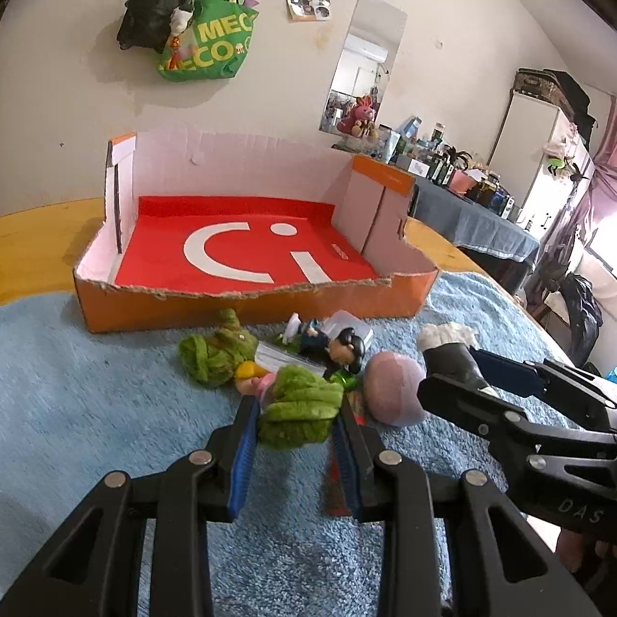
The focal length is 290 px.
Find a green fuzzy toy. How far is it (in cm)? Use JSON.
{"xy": [210, 360], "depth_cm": 15.2}
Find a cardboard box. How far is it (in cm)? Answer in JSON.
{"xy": [289, 226], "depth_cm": 35.2}
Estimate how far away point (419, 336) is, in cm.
15.4
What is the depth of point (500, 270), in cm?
139.0
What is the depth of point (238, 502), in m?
0.071
